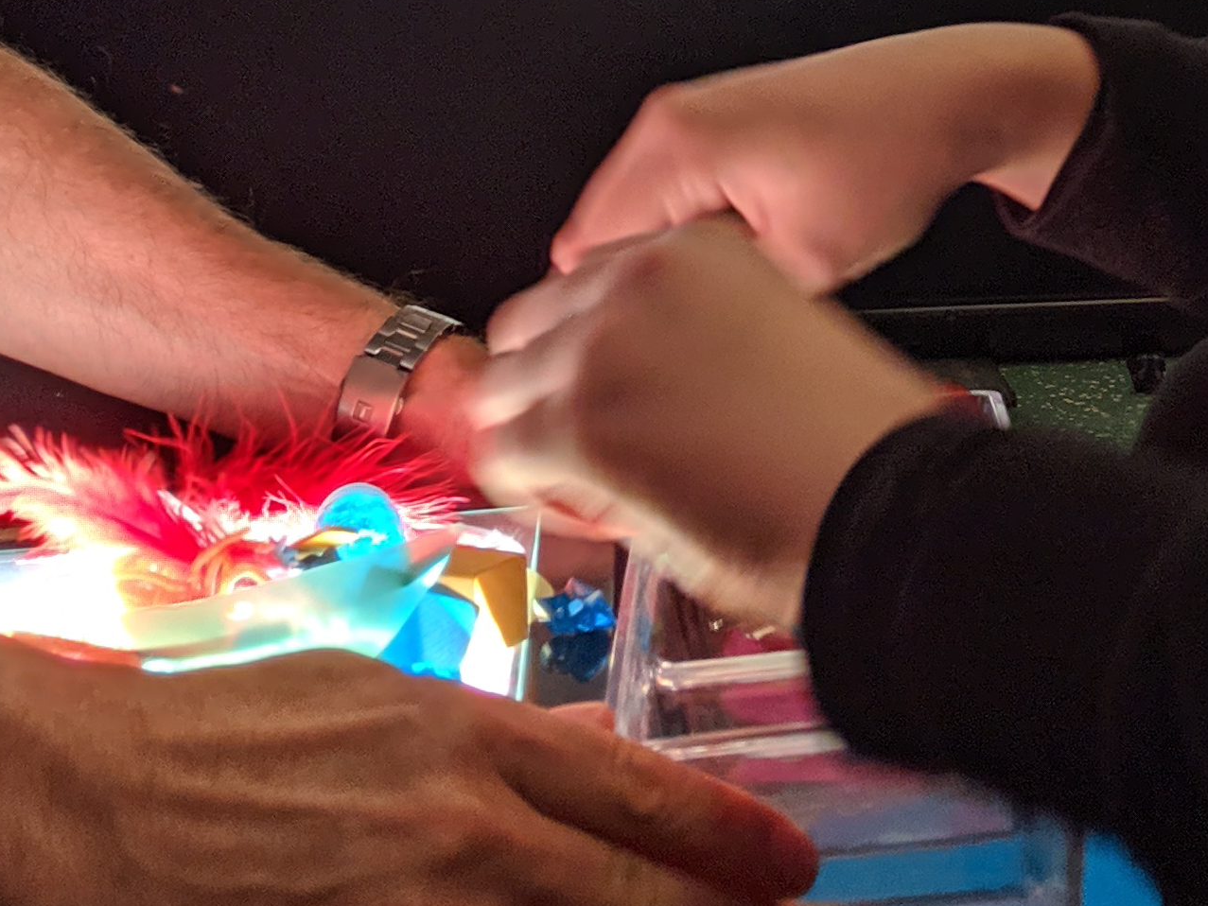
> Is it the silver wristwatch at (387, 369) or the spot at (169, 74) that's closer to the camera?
the silver wristwatch at (387, 369)
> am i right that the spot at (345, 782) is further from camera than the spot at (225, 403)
nope
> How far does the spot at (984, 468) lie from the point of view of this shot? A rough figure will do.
392 millimeters
